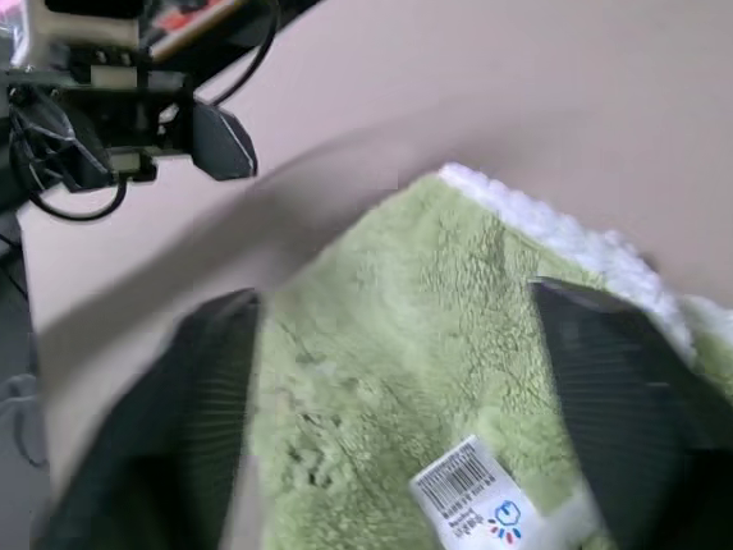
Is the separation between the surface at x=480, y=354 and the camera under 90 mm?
no

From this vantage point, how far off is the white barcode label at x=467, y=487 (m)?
The camera is 0.154 m from the white barcode label at x=467, y=487.

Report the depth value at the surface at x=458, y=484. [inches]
About 6.1 in.

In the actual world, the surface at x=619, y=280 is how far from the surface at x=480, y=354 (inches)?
Around 2.1 in.

